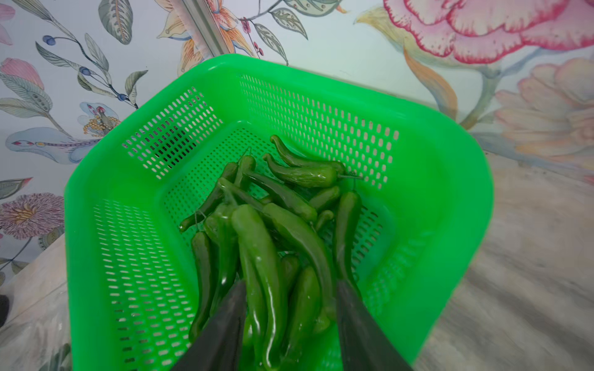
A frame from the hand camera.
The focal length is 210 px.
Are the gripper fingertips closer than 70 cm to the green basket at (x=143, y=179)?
Yes.
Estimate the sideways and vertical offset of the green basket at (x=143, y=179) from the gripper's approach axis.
21.8 cm left, 5.2 cm down.
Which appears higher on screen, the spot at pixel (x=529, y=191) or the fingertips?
The spot at pixel (x=529, y=191).
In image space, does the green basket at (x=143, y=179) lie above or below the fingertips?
Above.
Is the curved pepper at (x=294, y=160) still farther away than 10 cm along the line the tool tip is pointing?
Yes.
